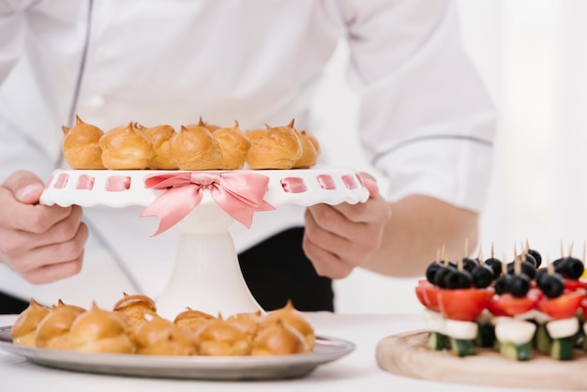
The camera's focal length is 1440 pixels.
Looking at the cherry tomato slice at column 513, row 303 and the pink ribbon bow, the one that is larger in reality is the pink ribbon bow.
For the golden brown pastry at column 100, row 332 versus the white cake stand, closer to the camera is the golden brown pastry.
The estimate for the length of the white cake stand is 0.30m.
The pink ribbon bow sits 1.22m from the camera.
